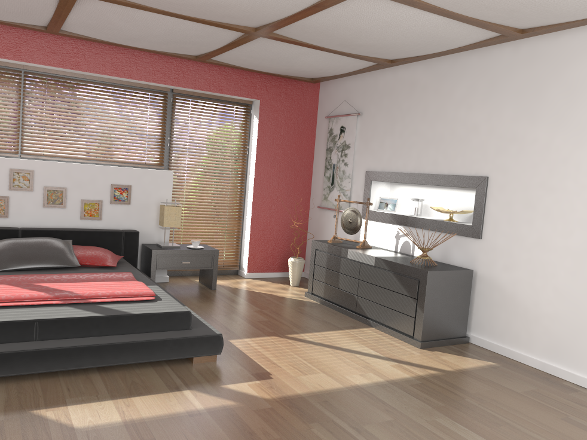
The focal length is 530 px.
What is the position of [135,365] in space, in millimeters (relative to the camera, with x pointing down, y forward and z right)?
(900, 3272, -977)

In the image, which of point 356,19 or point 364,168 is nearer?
point 356,19

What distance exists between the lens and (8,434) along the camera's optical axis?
92.2 inches

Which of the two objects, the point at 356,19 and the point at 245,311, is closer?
the point at 356,19

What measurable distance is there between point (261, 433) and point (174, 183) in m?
3.95

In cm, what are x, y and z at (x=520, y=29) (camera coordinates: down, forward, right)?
(-133, 371, 158)

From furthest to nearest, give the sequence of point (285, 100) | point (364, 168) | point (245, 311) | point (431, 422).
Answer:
point (285, 100), point (364, 168), point (245, 311), point (431, 422)

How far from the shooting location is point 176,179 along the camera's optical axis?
5945 millimetres

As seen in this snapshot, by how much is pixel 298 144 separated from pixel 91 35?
8.67ft

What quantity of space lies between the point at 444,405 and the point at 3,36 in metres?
4.80

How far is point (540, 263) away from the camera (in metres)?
3.87

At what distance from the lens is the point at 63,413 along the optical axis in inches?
101

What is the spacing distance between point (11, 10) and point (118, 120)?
165 centimetres

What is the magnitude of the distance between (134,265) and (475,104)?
3563 millimetres

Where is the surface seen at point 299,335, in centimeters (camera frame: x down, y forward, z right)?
(91, 418, 4)

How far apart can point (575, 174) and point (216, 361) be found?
2.75 meters

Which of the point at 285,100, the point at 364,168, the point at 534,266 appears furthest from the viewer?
the point at 285,100

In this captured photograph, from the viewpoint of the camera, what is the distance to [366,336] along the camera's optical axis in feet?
14.2

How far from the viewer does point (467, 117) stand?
4.51 m

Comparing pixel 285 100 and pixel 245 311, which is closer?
pixel 245 311

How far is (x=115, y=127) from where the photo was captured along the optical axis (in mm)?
5568

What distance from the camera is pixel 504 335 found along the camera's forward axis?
13.5 feet

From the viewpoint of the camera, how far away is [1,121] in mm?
5057
